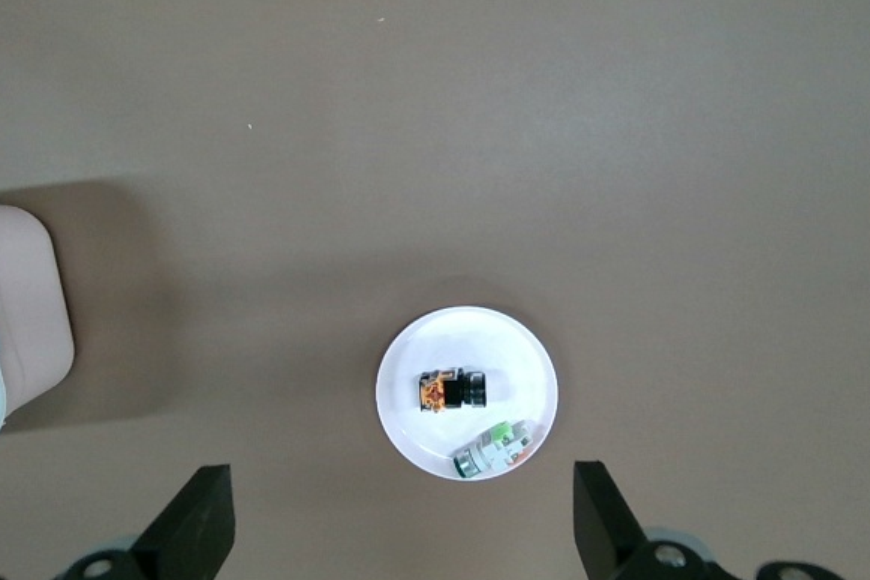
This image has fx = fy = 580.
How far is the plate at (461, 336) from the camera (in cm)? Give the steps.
True size ≈ 18.5 cm
Opposite edges: (376, 393), (556, 393)
Size in the image = 556 − 376 = 180 px
Depth = focal length × true size ÷ size in the image = 580 × 18.5 ÷ 180 = 59.6 cm
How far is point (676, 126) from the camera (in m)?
0.561
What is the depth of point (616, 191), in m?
0.572
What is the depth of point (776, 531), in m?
0.609
